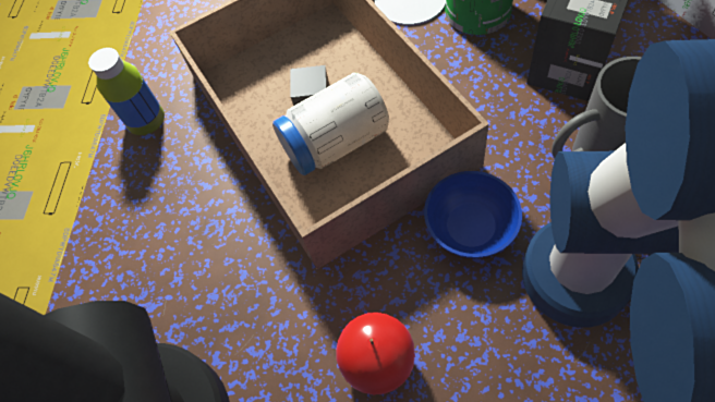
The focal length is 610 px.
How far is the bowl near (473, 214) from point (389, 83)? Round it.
Straight line: 19cm.
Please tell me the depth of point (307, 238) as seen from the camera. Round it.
About 53cm from the camera.
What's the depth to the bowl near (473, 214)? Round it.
Maybe 59cm.
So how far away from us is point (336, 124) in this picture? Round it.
Close to 59cm.
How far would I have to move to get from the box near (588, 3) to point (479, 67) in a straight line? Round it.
They're about 14cm apart.
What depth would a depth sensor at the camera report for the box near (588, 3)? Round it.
57cm.
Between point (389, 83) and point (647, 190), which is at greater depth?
Point (389, 83) is the farther one.
